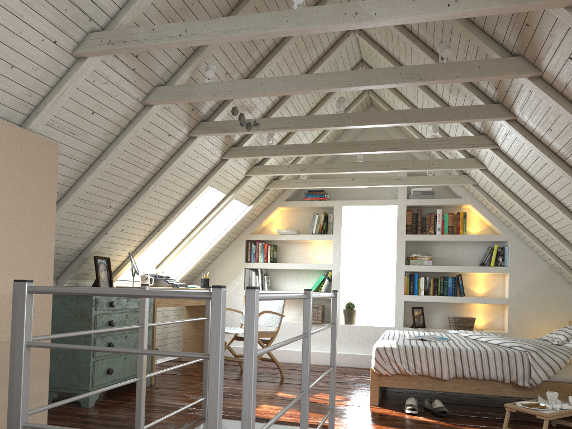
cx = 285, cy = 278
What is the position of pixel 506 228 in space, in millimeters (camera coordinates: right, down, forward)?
(2267, -510, 5053)

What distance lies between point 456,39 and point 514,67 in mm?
506

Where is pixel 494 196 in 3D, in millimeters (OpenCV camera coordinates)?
(1929, -760, 4554)

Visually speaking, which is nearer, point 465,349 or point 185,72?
point 185,72

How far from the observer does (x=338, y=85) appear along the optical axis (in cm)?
255

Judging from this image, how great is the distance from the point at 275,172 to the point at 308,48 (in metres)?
1.17

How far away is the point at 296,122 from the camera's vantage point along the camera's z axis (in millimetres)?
3227

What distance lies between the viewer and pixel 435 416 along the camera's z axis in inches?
129

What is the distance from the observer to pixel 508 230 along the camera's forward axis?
505 centimetres

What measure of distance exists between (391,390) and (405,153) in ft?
9.07

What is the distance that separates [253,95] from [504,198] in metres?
2.72

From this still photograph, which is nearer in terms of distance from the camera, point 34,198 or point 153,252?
point 34,198

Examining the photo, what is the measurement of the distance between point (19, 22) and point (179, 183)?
1.93 metres

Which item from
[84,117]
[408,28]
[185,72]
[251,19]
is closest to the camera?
[251,19]

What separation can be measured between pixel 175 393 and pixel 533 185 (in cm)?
302

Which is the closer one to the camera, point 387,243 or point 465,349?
point 465,349

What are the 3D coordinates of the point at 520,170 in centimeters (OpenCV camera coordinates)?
(166, -77, 348)

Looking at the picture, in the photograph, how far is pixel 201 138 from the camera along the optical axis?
350 cm

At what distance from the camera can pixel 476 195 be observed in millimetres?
5027

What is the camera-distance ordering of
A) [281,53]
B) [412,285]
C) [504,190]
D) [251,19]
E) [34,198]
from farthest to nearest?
[412,285] > [504,190] > [281,53] > [34,198] > [251,19]

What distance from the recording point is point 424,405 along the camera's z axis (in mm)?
3474

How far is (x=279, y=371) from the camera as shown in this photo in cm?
490

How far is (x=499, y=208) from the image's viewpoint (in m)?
4.63
